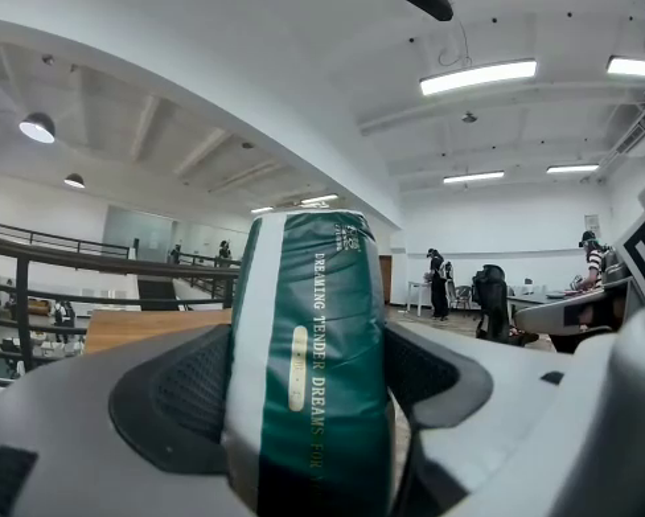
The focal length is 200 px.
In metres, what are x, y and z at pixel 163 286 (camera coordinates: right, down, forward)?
(-4.325, 0.897, 4.569)

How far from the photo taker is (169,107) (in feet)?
8.095

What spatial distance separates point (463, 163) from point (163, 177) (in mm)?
7990

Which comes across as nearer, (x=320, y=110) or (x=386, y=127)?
(x=320, y=110)

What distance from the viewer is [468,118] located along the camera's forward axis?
5.724 ft

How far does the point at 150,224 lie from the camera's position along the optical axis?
4.503 metres

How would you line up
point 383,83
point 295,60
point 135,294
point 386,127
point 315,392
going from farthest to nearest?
point 135,294 → point 386,127 → point 383,83 → point 295,60 → point 315,392

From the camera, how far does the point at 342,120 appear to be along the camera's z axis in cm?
256.5

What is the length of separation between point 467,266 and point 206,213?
741.2 centimetres

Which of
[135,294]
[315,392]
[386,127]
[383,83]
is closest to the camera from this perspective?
[315,392]

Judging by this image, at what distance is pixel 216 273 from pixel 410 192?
5241mm

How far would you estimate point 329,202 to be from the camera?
5.705 metres

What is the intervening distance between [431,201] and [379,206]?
6.908ft

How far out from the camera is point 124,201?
3799 millimetres

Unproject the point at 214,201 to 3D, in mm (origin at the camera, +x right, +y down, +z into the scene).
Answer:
(-3426, -1747, 5623)

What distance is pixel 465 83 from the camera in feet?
4.049

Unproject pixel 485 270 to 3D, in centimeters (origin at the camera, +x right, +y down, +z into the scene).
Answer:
(163.7, 16.6, 172.9)

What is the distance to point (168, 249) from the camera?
4.968 meters

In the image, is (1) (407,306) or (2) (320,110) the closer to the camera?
(2) (320,110)

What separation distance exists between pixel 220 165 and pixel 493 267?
599.8 centimetres

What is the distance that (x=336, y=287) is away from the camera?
87 millimetres

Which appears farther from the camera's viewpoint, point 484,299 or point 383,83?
point 383,83

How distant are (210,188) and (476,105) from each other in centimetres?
673.0
